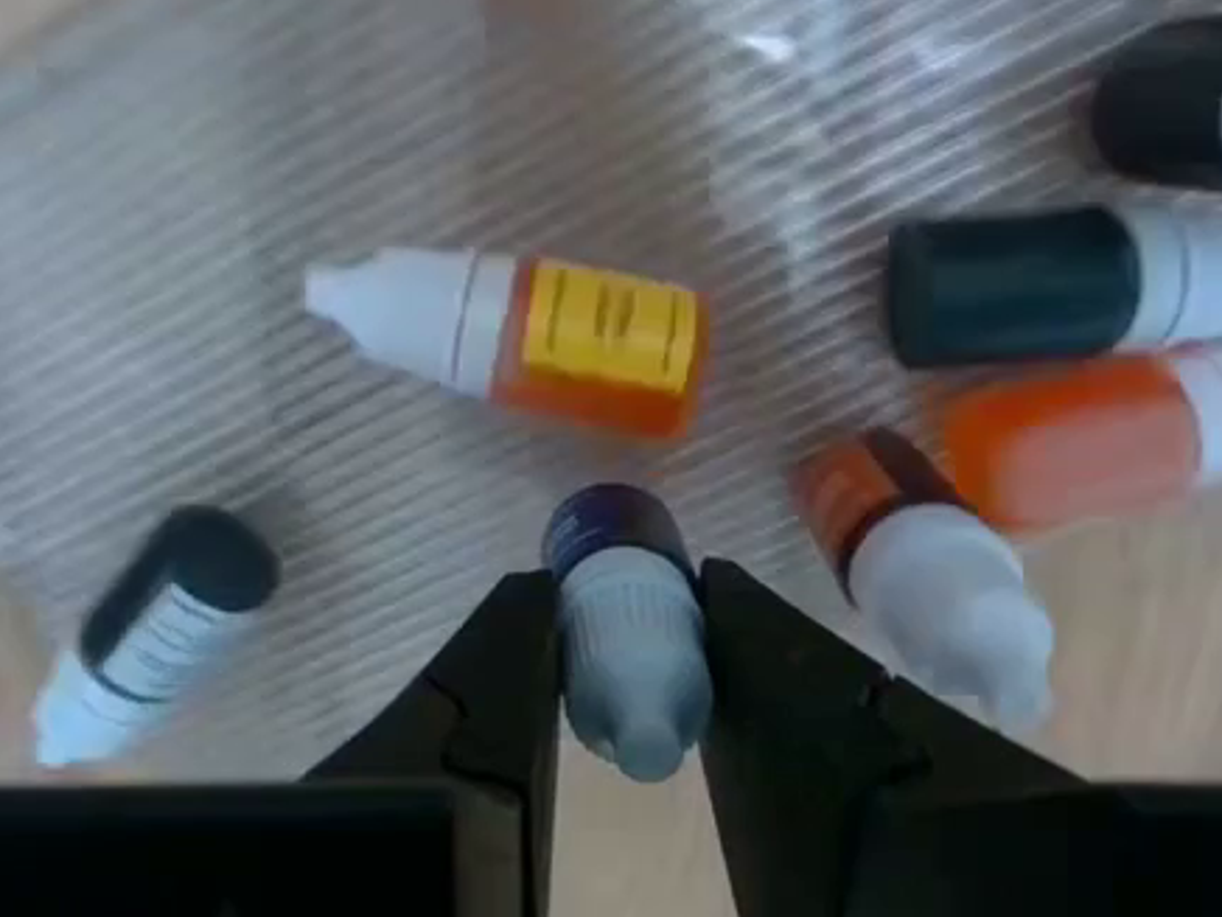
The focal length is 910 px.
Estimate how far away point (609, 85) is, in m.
0.113
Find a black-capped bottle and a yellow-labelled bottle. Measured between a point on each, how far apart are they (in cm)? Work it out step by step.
Black-capped bottle: pixel (152, 629), depth: about 12.8 cm
Yellow-labelled bottle: pixel (522, 326), depth: about 11.1 cm
Gap in the image plane: about 6.6 cm
Depth gap = 12.8 - 11.1 = 1.7 cm
Straight-line distance = sqrt(gap in the image plane^2 + depth gap^2) = sqrt(6.6^2 + 1.7^2) = 6.8 cm
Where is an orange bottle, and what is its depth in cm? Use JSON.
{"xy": [1130, 430], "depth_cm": 10.9}
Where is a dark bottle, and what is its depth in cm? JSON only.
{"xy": [1091, 276], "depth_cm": 10.4}
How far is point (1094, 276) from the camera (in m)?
0.104
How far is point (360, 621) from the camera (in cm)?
13.9
